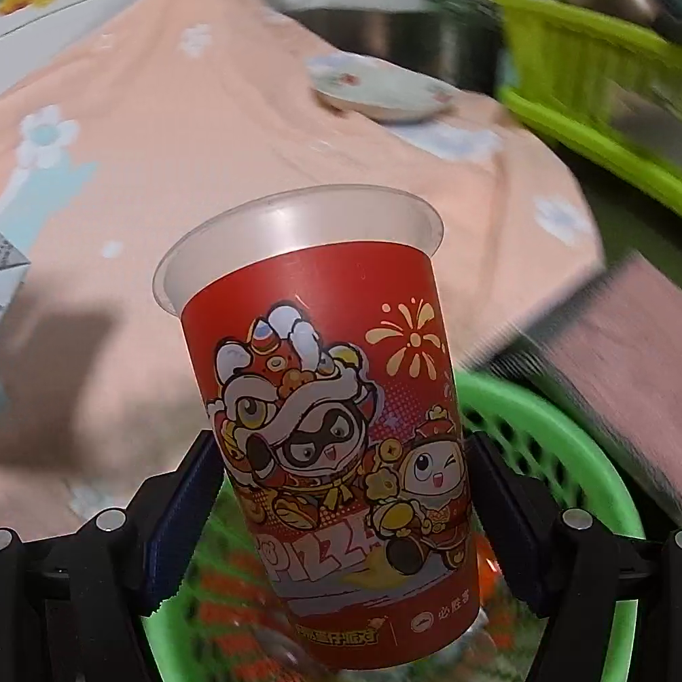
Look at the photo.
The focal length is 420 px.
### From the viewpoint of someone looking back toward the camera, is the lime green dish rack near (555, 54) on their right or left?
left

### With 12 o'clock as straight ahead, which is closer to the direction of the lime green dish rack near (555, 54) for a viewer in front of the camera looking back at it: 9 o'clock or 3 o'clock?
9 o'clock

